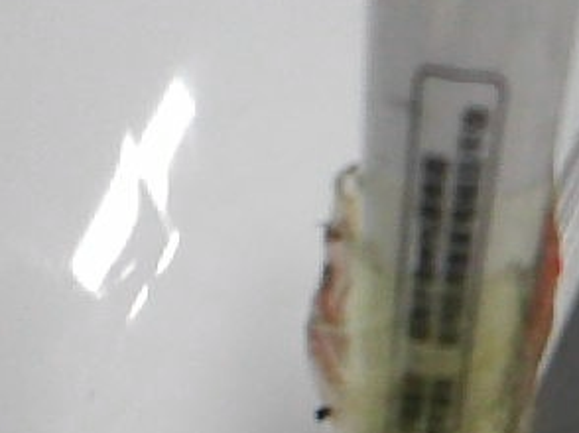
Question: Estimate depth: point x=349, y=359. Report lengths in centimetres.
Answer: That's 7.8 centimetres.

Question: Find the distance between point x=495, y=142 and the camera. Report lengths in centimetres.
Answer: Roughly 6.3 centimetres from the viewpoint.

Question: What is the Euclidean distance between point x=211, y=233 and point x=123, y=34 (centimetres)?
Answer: Somewhere around 3.9 centimetres.

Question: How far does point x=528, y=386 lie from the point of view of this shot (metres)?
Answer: 0.079 metres from the camera.

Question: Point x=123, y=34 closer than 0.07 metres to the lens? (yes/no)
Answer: No.

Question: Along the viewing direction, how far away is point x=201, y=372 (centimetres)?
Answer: 18.7 centimetres from the camera.

